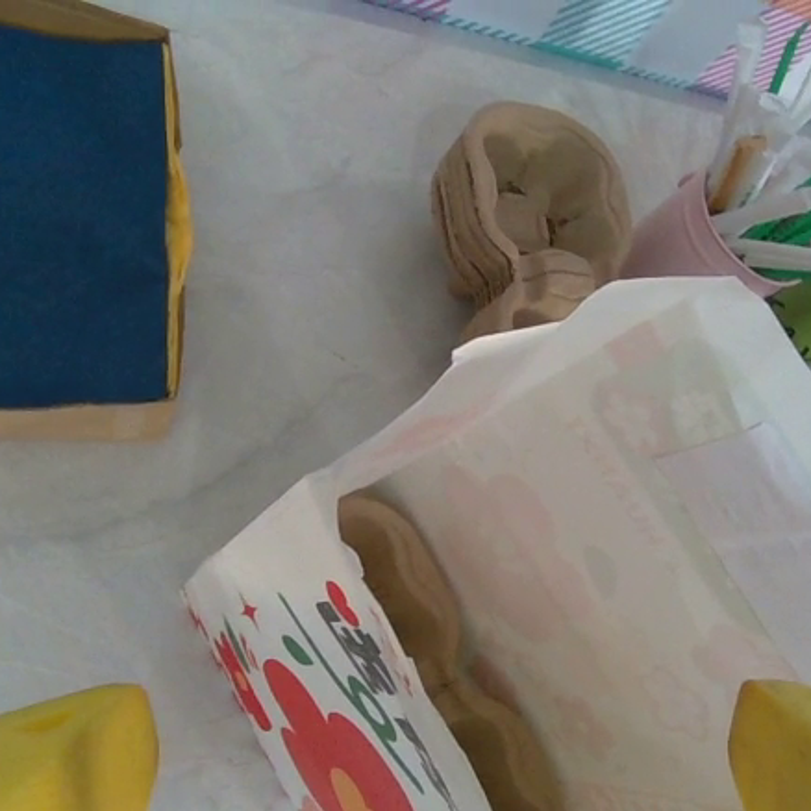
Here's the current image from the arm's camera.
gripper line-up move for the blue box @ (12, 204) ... left 0.20 metres / up 0.03 metres
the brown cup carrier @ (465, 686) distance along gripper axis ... 0.20 metres
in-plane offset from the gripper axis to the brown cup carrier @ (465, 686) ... right 0.01 metres / down 0.19 metres
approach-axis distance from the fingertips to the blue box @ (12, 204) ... 0.28 metres
